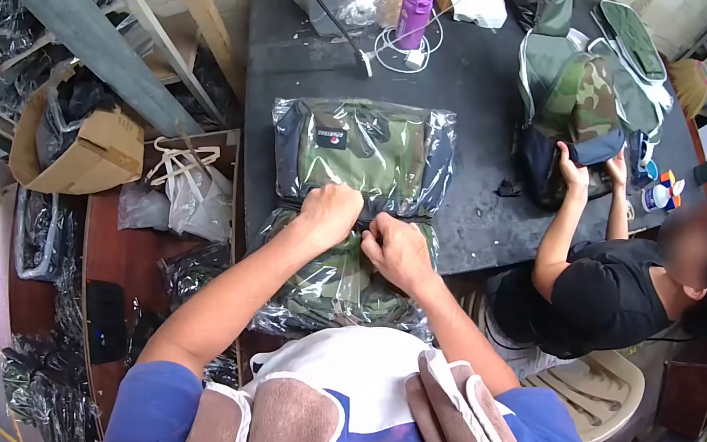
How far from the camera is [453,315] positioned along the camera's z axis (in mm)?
447

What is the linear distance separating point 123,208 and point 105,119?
1.759 feet

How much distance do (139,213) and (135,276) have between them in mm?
278

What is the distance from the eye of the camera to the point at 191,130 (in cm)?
92.4

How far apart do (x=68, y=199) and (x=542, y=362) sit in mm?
1898

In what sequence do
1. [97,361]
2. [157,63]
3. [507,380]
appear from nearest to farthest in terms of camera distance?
[507,380] < [97,361] < [157,63]

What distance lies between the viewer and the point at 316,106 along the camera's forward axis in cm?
57.8

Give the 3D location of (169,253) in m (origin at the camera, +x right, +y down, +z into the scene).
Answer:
(-0.863, 0.167, 1.320)

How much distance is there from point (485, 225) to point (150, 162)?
1083mm

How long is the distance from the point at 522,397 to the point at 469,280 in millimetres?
758

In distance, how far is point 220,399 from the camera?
21.6cm

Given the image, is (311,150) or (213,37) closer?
(311,150)

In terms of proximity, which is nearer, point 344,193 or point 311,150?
point 344,193

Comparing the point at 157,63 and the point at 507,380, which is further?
the point at 157,63

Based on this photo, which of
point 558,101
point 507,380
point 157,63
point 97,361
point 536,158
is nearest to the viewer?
point 507,380

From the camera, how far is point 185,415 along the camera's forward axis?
0.218 metres

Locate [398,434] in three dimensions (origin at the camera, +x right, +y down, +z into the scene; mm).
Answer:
(43, 183, 226)

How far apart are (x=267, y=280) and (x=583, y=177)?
2.161 ft

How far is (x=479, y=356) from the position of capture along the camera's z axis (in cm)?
42.0

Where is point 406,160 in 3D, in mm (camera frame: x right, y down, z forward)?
(98, -109, 569)

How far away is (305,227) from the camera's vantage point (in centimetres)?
41.8

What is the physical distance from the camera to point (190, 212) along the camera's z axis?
1.047 m

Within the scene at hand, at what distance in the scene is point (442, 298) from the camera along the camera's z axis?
1.520 ft
